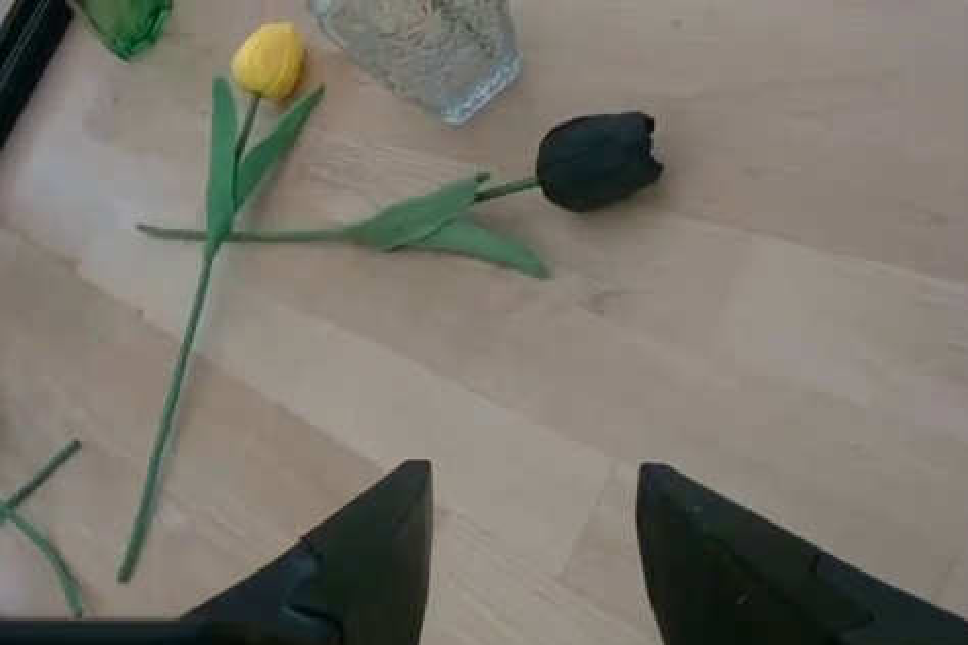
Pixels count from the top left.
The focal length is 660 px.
| far object the dark tulip vs the long leaf at (221,98) | the long leaf |
| the dark tulip - width | 1.7 inches |
